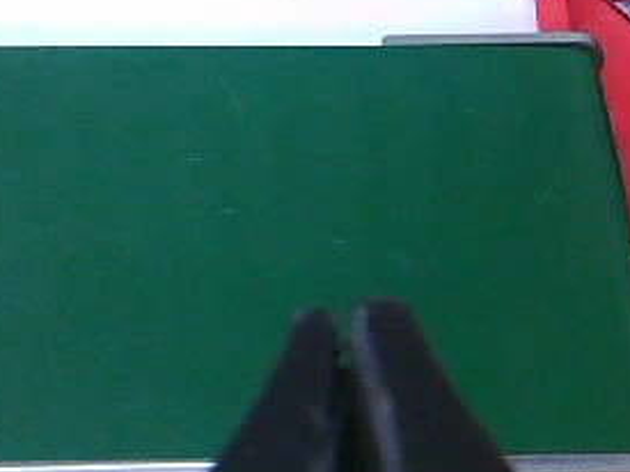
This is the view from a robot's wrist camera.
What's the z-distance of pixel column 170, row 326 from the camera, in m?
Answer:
0.337 m
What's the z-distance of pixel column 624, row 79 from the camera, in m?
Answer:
0.470 m
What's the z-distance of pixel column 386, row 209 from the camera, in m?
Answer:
0.358 m
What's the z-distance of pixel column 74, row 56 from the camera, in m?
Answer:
0.389 m
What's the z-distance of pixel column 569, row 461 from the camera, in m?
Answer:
0.316 m
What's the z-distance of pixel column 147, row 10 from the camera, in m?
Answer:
0.493 m
